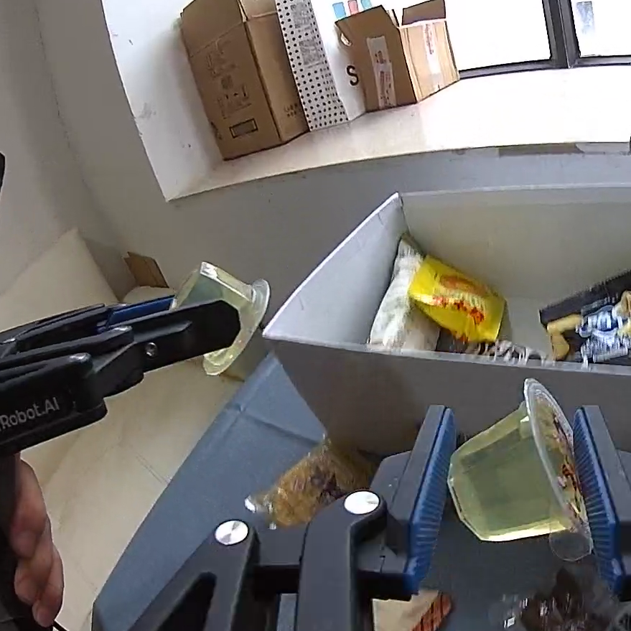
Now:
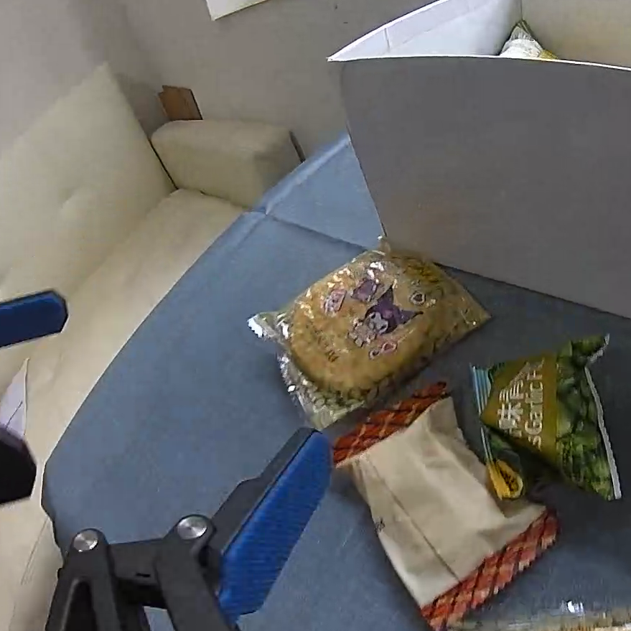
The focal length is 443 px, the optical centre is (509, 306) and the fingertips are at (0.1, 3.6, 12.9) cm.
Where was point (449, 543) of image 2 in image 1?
[391, 624]
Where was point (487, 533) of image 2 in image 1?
[407, 618]
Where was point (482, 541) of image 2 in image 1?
[408, 619]
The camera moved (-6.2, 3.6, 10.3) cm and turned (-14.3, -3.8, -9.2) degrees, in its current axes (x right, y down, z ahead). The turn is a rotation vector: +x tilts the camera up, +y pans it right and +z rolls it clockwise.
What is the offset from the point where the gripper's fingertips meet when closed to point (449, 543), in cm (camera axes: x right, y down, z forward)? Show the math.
Same point in image 1: (391, 624)
Lens distortion: too large to triangulate
Depth ≈ 13.4 cm
Right of the camera ≈ -2.0 cm
Down from the camera ≈ 8.0 cm
From the fingertips = (right, down, depth) - fingertips = (-2.0, 8.0, 13.4) - (0.1, 3.6, 12.9) = (-2.1, 4.4, 0.5) cm
Would the fingertips close on that exact spot? no
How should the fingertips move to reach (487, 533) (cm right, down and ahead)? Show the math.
Same point in image 1: (407, 618)
Lens distortion: too large to triangulate
Depth ≈ 13.7 cm
Right of the camera ≈ -0.7 cm
Down from the camera ≈ 7.8 cm
From the fingertips = (right, down, depth) - fingertips = (-0.7, 7.8, 13.7) - (0.1, 3.6, 12.9) = (-0.8, 4.2, 0.8) cm
Would the fingertips close on that exact spot? no
